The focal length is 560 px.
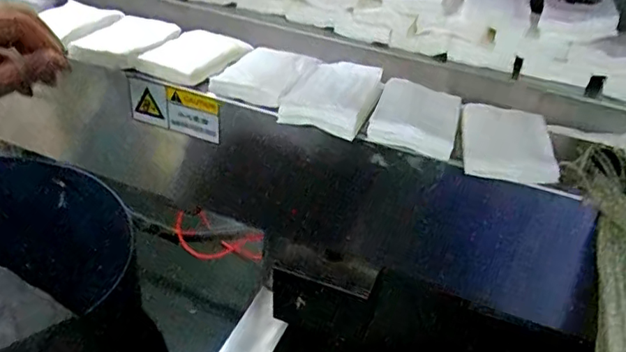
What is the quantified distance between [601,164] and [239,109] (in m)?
0.314

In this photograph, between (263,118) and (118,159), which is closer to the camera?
(263,118)

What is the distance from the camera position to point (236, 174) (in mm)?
566

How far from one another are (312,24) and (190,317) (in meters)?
1.036

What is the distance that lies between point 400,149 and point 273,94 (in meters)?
0.126

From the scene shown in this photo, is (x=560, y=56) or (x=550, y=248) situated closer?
(x=550, y=248)

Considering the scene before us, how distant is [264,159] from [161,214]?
2.982 ft

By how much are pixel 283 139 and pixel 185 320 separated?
1128 mm

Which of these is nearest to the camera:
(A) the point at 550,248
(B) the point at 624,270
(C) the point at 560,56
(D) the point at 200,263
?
(B) the point at 624,270

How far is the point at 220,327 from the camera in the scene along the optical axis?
4.858 feet

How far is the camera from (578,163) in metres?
0.456

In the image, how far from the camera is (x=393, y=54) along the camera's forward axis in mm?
645

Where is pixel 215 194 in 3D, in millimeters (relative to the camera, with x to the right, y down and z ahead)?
(-106, 20, 607)

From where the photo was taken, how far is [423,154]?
1.523 feet

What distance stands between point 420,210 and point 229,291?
104.5 centimetres

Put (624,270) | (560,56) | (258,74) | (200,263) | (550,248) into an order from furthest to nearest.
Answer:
(200,263) → (560,56) → (258,74) → (550,248) → (624,270)

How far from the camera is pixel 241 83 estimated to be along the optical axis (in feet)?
1.711

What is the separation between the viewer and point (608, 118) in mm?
600

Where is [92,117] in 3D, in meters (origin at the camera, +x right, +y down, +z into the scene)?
(-0.252, -0.067, 0.636)

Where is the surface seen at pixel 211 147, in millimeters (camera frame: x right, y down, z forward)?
(-103, -29, 562)

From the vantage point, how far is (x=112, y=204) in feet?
3.727

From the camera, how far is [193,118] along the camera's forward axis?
555 millimetres

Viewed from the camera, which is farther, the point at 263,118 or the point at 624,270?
the point at 263,118
